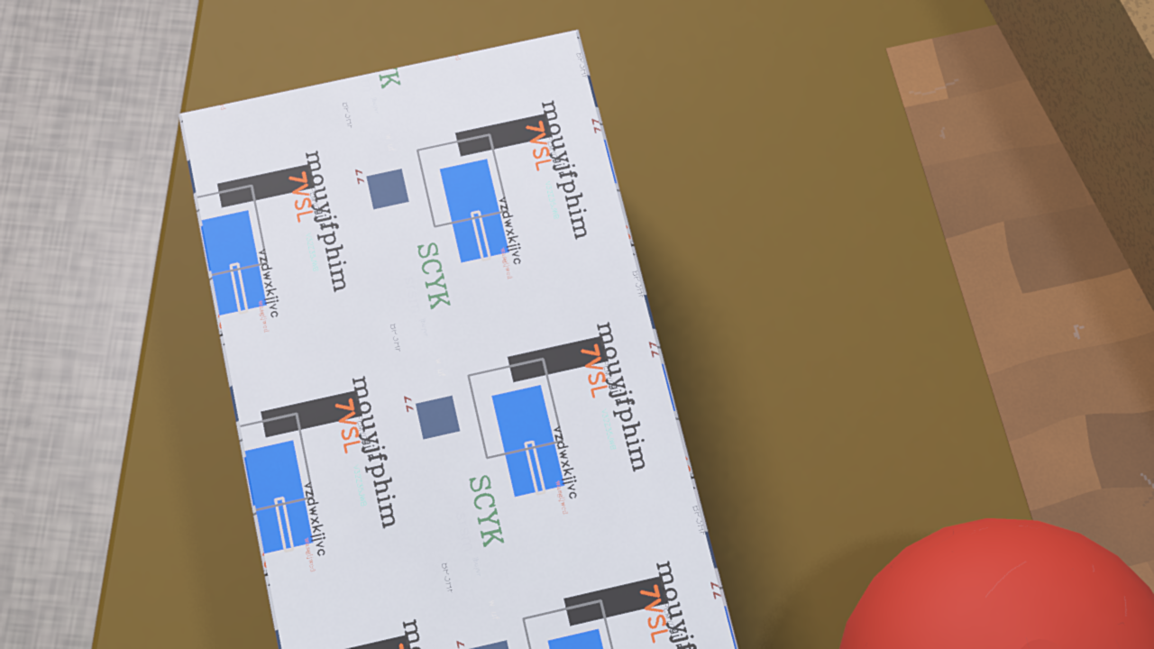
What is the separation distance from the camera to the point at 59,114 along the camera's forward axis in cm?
160.8

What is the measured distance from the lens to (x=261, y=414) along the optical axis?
1.557ft

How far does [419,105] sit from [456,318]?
0.056m

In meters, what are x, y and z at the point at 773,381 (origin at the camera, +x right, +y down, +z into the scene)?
(0.053, 0.015, 0.547)

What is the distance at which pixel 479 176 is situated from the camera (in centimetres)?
49.3

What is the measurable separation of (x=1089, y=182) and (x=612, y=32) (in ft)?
0.455

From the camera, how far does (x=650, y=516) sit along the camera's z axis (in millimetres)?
467

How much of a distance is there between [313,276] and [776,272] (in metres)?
0.137

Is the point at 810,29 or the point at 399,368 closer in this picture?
the point at 399,368

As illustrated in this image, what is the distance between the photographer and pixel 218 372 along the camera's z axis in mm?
548

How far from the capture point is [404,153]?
495 millimetres

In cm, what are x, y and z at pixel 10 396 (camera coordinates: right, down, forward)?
(-42.5, 5.4, 153.5)

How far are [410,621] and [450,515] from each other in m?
0.026

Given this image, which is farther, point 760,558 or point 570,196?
point 760,558

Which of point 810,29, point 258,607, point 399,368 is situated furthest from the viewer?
point 810,29

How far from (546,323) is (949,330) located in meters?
0.128

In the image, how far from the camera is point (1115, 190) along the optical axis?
0.545 m

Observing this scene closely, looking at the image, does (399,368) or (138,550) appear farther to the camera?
(138,550)

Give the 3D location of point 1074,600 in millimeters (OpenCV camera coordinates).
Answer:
(110, 61, 454)

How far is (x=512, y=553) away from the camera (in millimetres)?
464

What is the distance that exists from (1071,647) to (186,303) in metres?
0.251

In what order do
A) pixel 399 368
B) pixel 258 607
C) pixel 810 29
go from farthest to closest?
pixel 810 29
pixel 258 607
pixel 399 368

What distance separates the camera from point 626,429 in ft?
1.553
